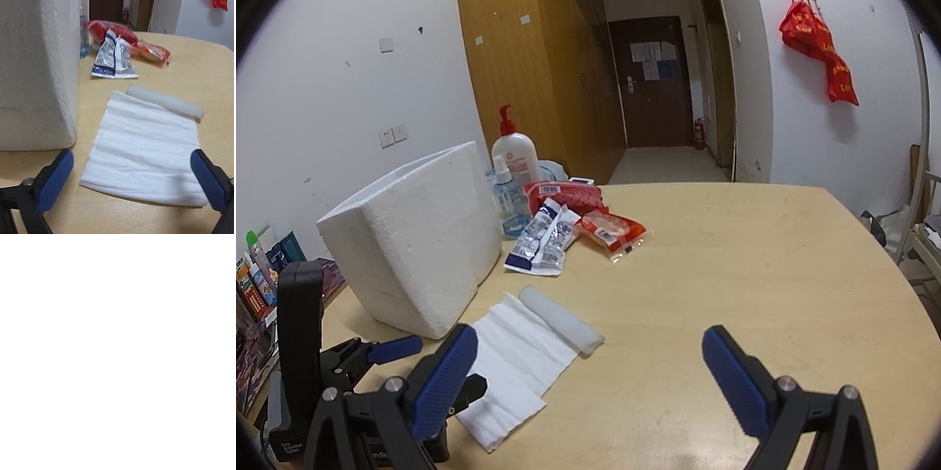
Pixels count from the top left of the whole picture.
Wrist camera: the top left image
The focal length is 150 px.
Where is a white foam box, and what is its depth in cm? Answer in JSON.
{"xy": [8, 55], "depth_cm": 6.0}
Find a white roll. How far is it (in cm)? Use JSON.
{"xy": [167, 101], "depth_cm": 19.3}
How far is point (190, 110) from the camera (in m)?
0.188
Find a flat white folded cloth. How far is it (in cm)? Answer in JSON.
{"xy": [144, 147], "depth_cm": 14.8}
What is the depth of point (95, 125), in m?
0.167
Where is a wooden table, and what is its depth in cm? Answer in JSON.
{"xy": [227, 84], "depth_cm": 27.2}
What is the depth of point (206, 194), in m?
0.077
